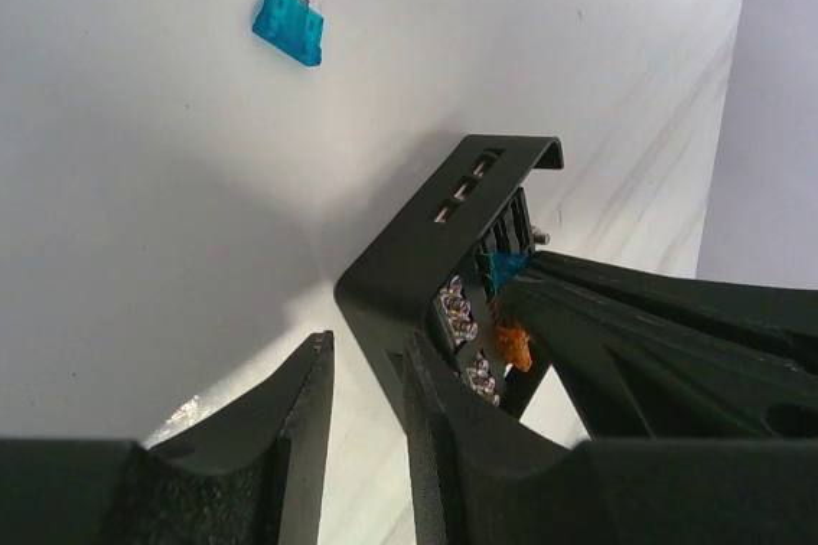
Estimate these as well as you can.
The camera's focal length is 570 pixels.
Sideways distance, fingertips to the blue blade fuse seen at x=289, y=22, in cm? Use signs: + is right.
-1.2
Is the gripper going to be short of the blue blade fuse seen at x=289, y=22 even after moving 7 cm in the direction it points? Return a boolean.
false
